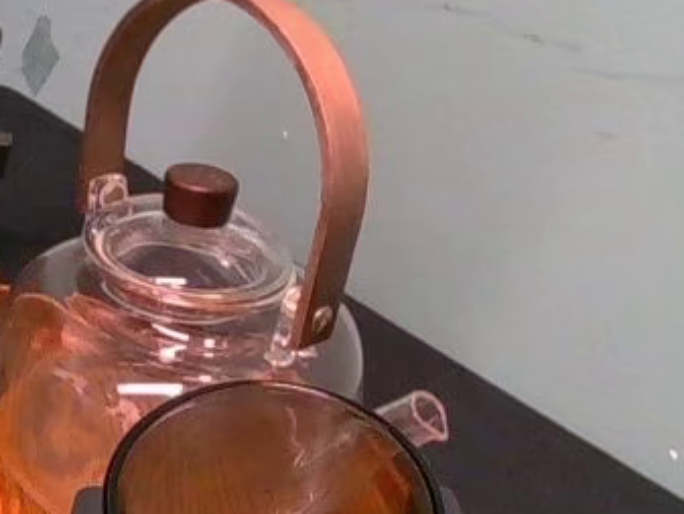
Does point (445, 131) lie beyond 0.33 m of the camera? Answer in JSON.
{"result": true}
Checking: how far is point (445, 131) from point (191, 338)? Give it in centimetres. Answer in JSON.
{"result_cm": 24.7}
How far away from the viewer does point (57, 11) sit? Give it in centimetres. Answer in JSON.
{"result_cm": 73.1}
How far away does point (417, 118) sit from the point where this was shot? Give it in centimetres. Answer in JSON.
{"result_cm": 47.2}
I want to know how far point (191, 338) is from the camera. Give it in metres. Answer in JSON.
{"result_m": 0.260}
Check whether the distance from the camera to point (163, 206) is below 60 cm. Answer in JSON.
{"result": true}
